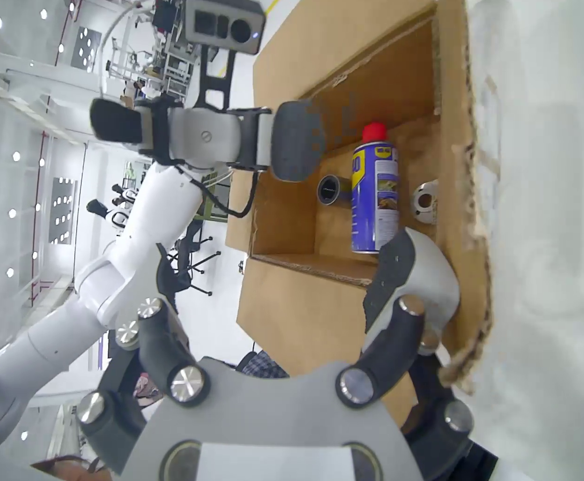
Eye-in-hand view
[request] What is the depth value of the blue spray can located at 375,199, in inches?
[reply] Around 12.3 in
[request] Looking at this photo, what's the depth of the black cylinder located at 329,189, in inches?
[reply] Around 15.1 in
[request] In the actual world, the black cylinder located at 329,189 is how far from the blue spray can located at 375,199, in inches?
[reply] Around 3.7 in
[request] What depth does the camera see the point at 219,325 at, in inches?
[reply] Around 99.6 in
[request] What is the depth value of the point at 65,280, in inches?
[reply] Around 186.8 in
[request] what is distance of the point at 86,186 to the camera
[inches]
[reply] Around 184.7 in
